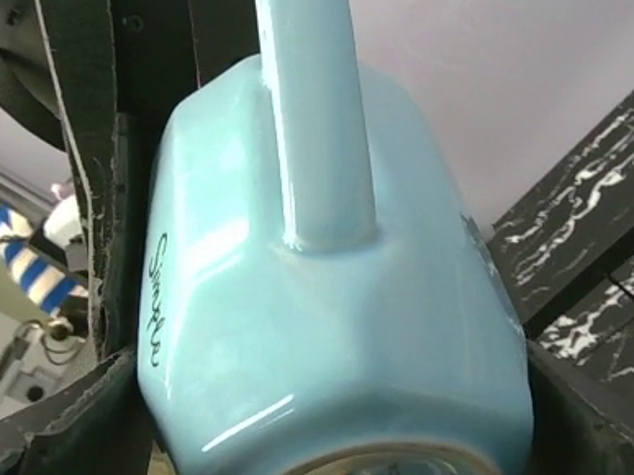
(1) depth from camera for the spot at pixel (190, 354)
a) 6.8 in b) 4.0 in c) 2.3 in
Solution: b
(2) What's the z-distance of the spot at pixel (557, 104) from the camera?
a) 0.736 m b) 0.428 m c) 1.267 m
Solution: a
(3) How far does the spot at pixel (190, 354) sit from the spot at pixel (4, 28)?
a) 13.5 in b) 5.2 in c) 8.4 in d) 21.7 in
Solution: c
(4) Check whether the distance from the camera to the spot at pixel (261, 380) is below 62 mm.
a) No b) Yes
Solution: a
